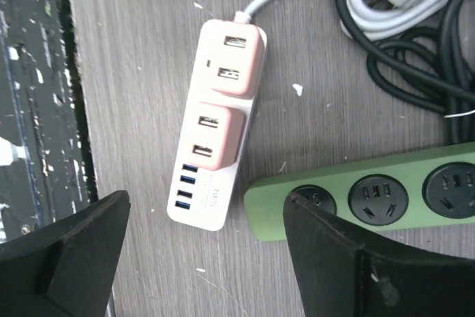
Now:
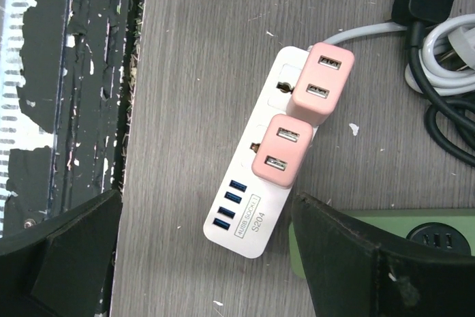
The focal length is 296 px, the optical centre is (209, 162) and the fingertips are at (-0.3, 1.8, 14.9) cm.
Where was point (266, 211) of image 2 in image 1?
[220, 187]
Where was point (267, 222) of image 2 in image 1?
[222, 197]
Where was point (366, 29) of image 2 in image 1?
out of view
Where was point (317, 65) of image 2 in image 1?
[224, 46]
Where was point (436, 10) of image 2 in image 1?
out of view
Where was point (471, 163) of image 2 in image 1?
[417, 104]
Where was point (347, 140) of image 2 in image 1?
[292, 102]
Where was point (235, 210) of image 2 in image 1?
[192, 190]
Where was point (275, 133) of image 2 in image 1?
[198, 122]
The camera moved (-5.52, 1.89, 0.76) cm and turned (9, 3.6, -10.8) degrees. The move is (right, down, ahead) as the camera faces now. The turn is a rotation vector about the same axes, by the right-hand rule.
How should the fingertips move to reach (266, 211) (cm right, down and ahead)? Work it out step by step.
In image 1: (220, 187)
Lens distortion: small
Corrected for the turn = (220, 187) rotated by (-9, -3.6, 10.8) degrees = (192, 235)
Parallax in x = 192 - 266 = -74 px
Pixels from centre = 192 - 209 = -17 px
Depth = (focal length * move right - pixels from centre * move ahead) / parallax = (296 * (-5.52) - (-17) * 0.76) / (-74) = (-1633.92 - (-12.92)) / (-74) = -1621 / (-74) = 21.9 cm
Right of the camera = (x - centre x) * depth / focal length = (266 - 209) * 21.9 / 296 = 4.2 cm
Down from the camera = (y - centre y) * depth / focal length = (211 - 162) * 21.9 / 296 = 3.6 cm
From the fingertips = (right, down, depth) - fingertips = (4.2, 3.6, 21.9) - (-0.3, 1.8, 14.9) = (4.5, 1.8, 7.0) cm
Between the fingers? no
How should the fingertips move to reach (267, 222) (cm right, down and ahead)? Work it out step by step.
In image 1: (222, 197)
Lens distortion: small
Corrected for the turn = (222, 197) rotated by (-9, -3.6, 10.8) degrees = (192, 245)
Parallax in x = 192 - 267 = -75 px
Pixels from centre = 192 - 209 = -17 px
Depth = (focal length * move right - pixels from centre * move ahead) / parallax = (296 * (-5.52) - (-17) * 0.76) / (-75) = (-1633.92 - (-12.92)) / (-75) = -1621 / (-75) = 21.6 cm
Right of the camera = (x - centre x) * depth / focal length = (267 - 209) * 21.6 / 296 = 4.2 cm
Down from the camera = (y - centre y) * depth / focal length = (222 - 162) * 21.6 / 296 = 4.4 cm
From the fingertips = (right, down, depth) - fingertips = (4.2, 4.4, 21.6) - (-0.3, 1.8, 14.9) = (4.5, 2.6, 6.7) cm
Between the fingers? no
